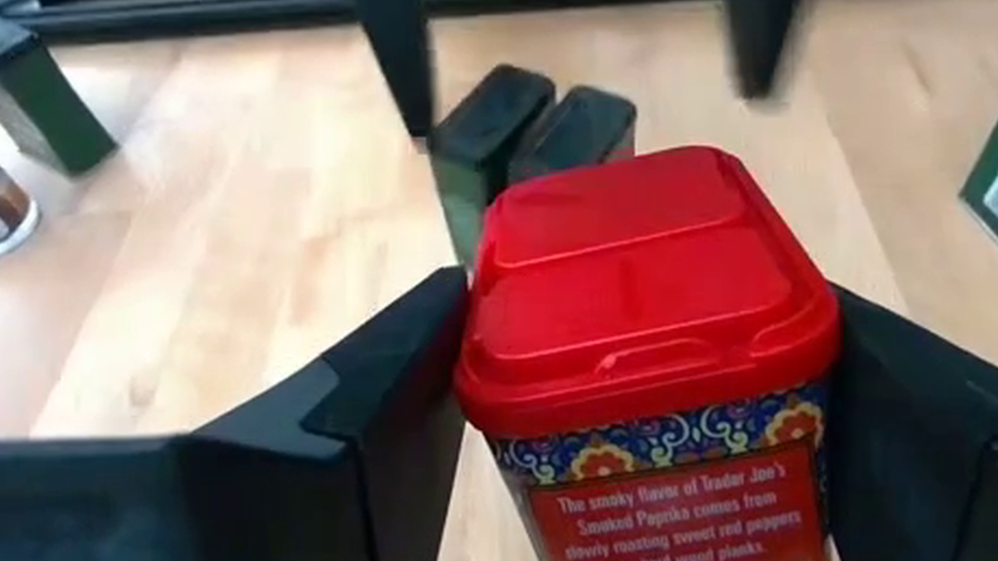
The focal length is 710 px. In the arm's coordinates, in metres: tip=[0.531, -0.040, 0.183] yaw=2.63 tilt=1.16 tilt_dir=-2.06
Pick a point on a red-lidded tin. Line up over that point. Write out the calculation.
Red-lidded tin: pixel (646, 366)
Where the gripper would land: (618, 310)
Error right in the picture ~ 0.002 m
Error up in the picture ~ -0.023 m
Picture right, in the arm's axes = (cos(yaw), sin(yaw)) = (cos(2.63), sin(2.63)) = (-0.872, 0.490)
Picture up, in the arm's axes = (-sin(yaw), cos(yaw)) = (-0.490, -0.872)
Move = error right * picture right + error up * picture up = 0.002 * (-0.872, 0.490) + (-0.023) * (-0.490, -0.872) = (0.010, 0.021) m
Goal = tip + move = (0.531, -0.040) + (0.010, 0.021) = (0.541, -0.019) m
Distance to move = sqrt(0.010**2 + 0.021**2) = 0.023 m
Lined up before moving (within 0.02 m)? 0.023 >= 0.02, so no
